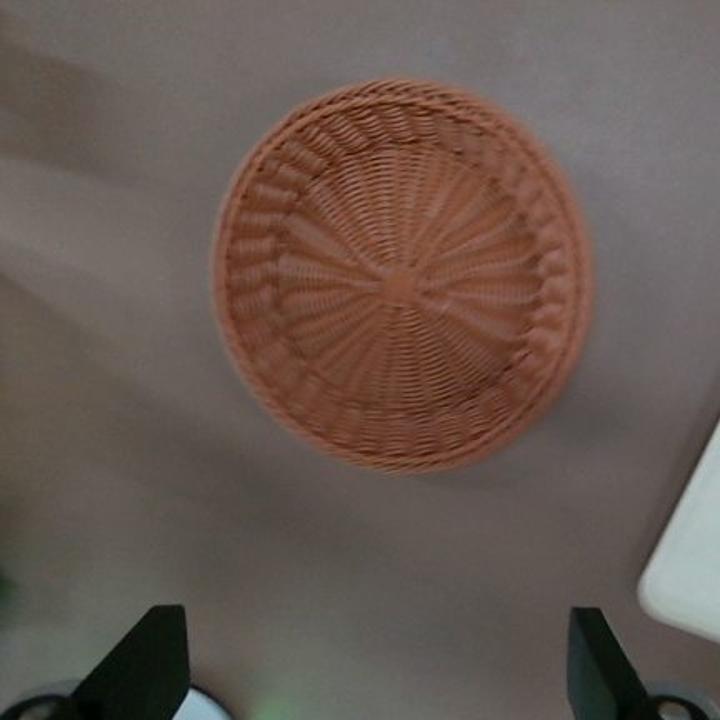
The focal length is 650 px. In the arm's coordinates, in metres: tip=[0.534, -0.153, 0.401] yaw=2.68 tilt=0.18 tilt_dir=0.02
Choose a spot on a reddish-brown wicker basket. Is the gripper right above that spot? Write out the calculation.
Reddish-brown wicker basket: at (402, 249)
Where the gripper would land: (489, 357)
Offset right in the picture ≈ -0.070 m
Offset up in the picture ≈ 0.087 m
Picture right, in the arm's axes = (cos(yaw), sin(yaw)) = (cos(2.68), sin(2.68)) = (-0.895, 0.445)
Picture up, in the arm's axes = (-sin(yaw), cos(yaw)) = (-0.445, -0.895)
Move = offset right × picture right + offset up × picture up = -0.070 × (-0.895, 0.445) + 0.087 × (-0.445, -0.895) = (0.024, -0.109) m
Goal = tip + move = (0.534, -0.153) + (0.024, -0.109) = (0.558, -0.262) m
Distance to move = √(0.024² + (-0.109)²) = 0.112 m
Lined up (within 0.02 m)? 0.112 ≥ 0.02, so no
